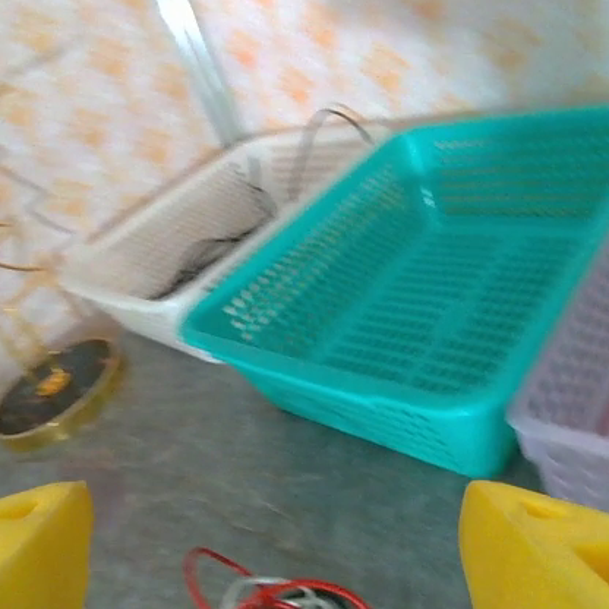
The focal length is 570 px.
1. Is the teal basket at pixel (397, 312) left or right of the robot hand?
Right.
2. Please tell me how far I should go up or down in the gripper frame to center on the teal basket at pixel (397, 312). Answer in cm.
Down 16.9 cm.
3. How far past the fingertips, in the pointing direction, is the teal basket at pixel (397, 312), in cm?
Around 39.0 cm.
